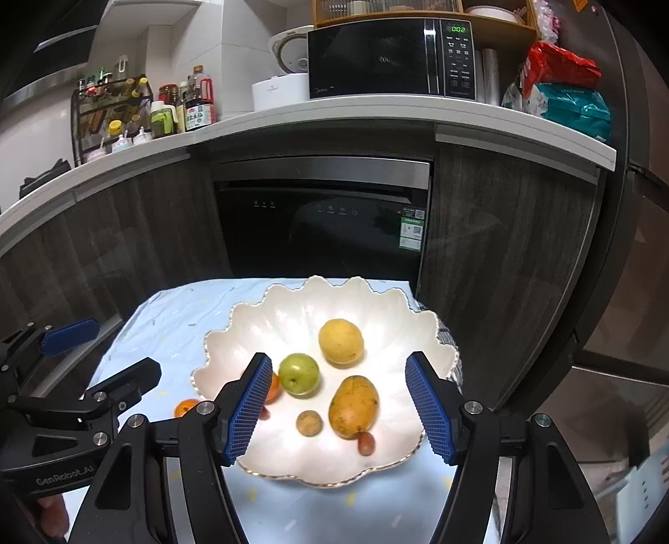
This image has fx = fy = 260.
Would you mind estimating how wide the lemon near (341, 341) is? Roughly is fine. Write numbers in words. five centimetres
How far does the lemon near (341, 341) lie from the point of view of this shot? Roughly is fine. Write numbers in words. twenty-nine centimetres
